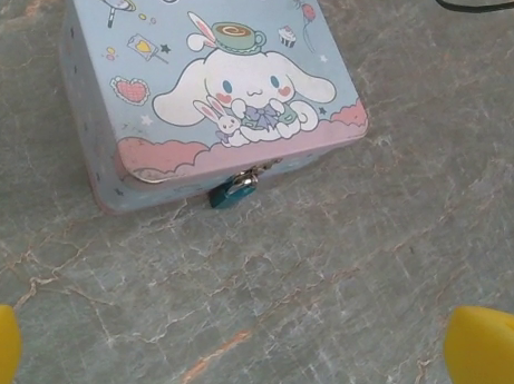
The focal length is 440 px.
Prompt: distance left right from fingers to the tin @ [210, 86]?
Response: left: 12 millimeters

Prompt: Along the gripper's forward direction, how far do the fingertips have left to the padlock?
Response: around 174 millimeters

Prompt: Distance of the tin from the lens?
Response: around 245 millimeters

